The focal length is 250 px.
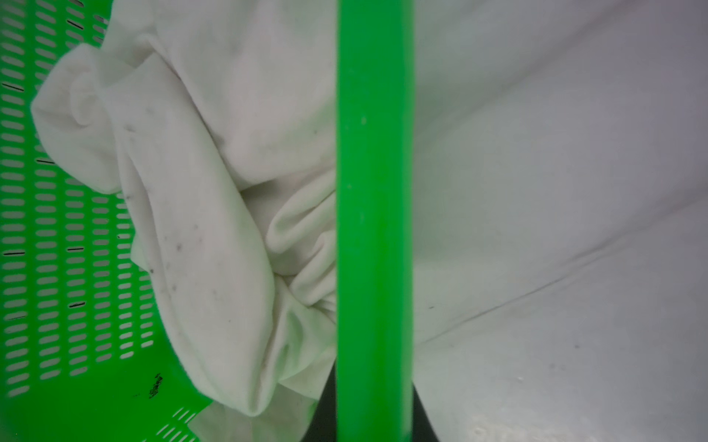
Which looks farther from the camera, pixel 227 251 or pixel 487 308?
pixel 487 308

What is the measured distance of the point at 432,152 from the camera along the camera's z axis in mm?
144

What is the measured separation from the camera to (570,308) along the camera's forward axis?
12.6 centimetres

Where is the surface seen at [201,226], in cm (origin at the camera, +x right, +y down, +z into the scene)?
(-7.7, 0.2, 11.7)

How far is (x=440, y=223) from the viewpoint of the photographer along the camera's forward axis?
14.4cm

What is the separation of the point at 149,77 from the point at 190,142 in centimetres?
4.0

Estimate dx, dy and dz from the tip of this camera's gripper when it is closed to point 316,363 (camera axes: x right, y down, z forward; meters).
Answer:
(-0.028, 0.027, 0.052)

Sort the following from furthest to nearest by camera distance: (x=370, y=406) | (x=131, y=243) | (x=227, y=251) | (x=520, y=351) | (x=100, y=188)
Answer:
(x=131, y=243), (x=100, y=188), (x=520, y=351), (x=227, y=251), (x=370, y=406)

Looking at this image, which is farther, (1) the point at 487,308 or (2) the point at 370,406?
(1) the point at 487,308

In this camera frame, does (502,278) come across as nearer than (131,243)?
Yes

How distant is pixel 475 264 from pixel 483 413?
0.081 metres

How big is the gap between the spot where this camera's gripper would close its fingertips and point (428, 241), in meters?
0.077

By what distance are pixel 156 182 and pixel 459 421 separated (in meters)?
0.206

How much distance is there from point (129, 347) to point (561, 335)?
0.297 metres

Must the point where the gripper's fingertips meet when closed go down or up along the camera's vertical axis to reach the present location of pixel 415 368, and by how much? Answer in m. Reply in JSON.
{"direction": "down", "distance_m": 0.034}

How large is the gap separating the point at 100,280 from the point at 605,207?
1.056ft

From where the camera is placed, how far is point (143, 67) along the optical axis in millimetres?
123

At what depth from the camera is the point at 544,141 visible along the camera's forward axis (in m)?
0.126

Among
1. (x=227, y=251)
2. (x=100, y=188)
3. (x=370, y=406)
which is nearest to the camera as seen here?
(x=370, y=406)

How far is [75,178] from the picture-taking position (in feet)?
0.531

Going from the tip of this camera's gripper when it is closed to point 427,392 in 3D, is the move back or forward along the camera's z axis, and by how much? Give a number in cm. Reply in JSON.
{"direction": "forward", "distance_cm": 5.8}

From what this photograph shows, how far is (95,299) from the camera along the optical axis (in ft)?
0.596

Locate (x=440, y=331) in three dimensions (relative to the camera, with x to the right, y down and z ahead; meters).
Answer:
(0.045, 0.061, 0.148)

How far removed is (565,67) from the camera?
121 mm

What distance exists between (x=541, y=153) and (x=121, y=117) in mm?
212

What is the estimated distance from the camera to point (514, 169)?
5.15 inches

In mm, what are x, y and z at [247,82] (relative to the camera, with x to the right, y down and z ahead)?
(-52, -58, 109)
